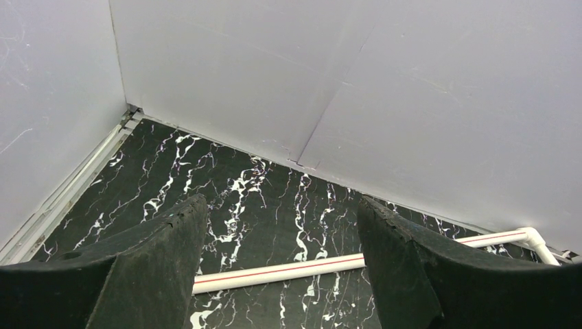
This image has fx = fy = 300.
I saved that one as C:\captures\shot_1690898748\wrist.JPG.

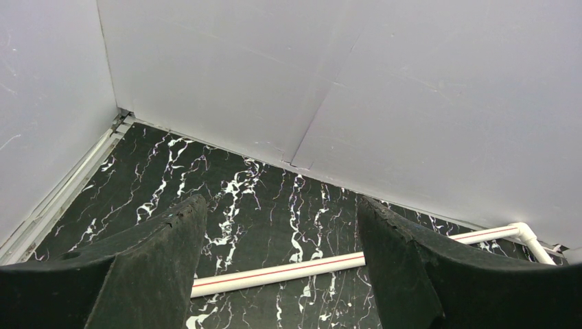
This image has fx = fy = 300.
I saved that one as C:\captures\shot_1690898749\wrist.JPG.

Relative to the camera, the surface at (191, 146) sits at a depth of 24.7 inches.
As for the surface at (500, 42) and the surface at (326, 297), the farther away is the surface at (326, 297).
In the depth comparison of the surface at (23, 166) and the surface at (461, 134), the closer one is the surface at (23, 166).
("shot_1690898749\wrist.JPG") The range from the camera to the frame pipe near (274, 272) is 19.0 inches.
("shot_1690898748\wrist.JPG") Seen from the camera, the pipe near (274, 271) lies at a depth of 19.0 inches.
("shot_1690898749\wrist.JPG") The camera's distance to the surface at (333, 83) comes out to 20.2 inches.
